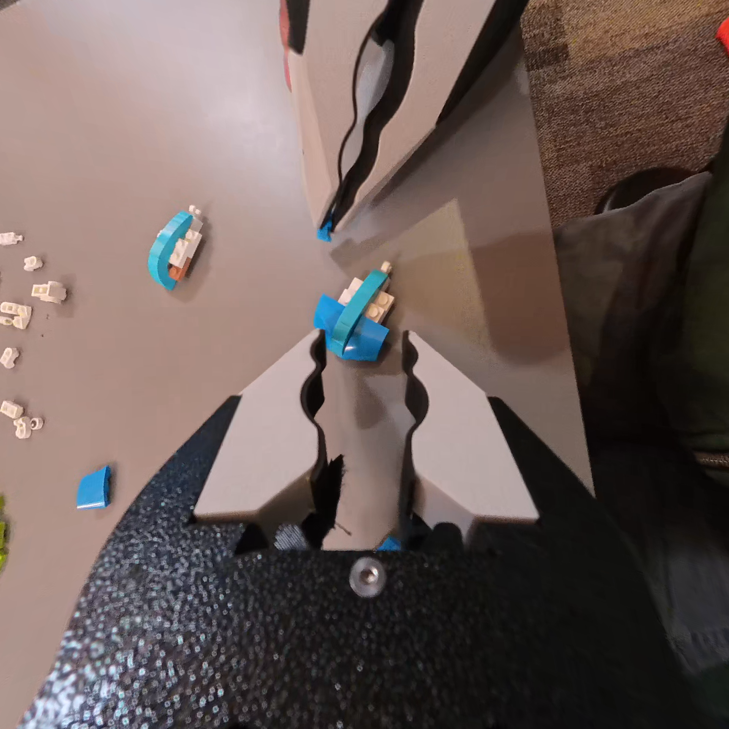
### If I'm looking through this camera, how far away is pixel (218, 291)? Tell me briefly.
It's roughly 18.8 centimetres from the lens.

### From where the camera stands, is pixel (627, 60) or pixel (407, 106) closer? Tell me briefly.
The nearer one is pixel (407, 106).

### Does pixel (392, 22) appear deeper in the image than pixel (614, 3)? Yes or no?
no

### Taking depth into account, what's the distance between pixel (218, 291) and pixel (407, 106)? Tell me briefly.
About 13.9 centimetres apart.

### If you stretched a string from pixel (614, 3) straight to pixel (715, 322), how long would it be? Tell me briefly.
It comes to 126.6 centimetres.

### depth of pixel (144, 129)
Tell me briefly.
I'd estimate 21.8 centimetres.

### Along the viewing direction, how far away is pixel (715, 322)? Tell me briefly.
I'd estimate 13.6 centimetres.

